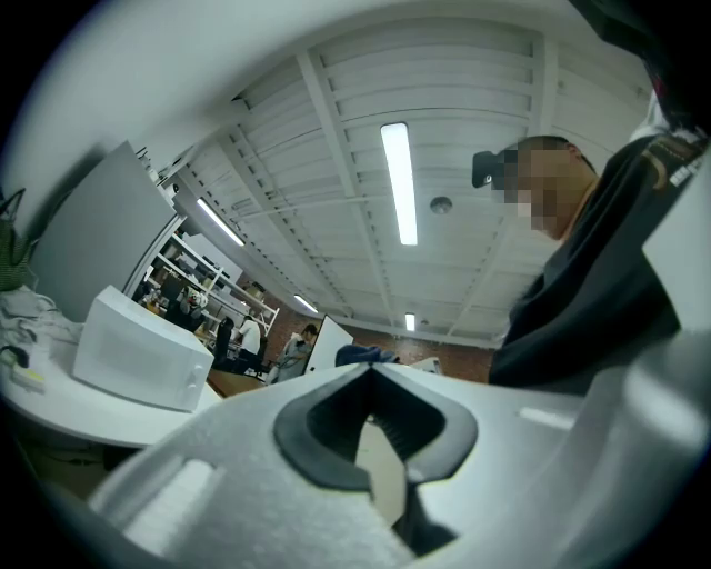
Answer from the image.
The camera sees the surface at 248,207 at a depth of 244.1 cm.
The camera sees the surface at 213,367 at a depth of 188.7 cm.
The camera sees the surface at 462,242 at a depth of 193.8 cm.
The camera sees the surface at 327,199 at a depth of 199.5 cm.
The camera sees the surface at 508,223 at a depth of 139.1 cm.
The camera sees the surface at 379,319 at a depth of 487.7 cm.
